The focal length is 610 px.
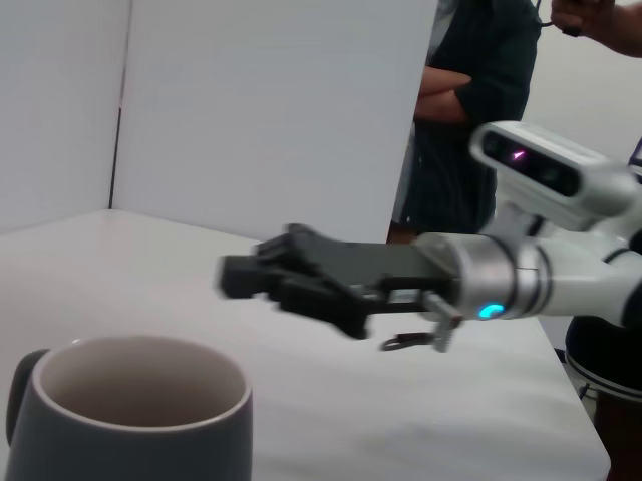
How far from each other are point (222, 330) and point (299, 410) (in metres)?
0.136

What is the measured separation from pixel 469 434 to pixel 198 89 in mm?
584

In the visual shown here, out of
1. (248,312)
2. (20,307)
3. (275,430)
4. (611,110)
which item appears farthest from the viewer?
(611,110)

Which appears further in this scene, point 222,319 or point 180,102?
point 180,102

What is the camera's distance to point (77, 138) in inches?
30.07

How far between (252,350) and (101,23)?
49.0 centimetres

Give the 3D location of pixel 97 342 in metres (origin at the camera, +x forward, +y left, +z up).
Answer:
(0.253, 0.089, -0.041)

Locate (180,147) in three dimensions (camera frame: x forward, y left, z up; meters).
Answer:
(0.842, 0.184, 0.131)

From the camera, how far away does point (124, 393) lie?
0.866 feet

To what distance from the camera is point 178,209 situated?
864 mm

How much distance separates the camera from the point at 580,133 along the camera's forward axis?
172.9 cm

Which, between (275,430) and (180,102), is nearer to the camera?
(275,430)

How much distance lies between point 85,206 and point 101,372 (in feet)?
1.998

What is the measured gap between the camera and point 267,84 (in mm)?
795

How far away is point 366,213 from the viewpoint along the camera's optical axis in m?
0.814

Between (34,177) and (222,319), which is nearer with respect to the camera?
(222,319)

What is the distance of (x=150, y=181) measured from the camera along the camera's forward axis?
862 mm

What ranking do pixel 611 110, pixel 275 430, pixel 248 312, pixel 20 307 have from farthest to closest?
pixel 611 110
pixel 248 312
pixel 20 307
pixel 275 430

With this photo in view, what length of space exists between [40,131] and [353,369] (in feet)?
1.500

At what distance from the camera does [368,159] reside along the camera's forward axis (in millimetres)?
796

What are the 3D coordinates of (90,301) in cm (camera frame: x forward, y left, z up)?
(53.1, 19.3, -5.0)

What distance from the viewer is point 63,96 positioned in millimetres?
716

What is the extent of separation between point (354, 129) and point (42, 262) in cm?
40.3
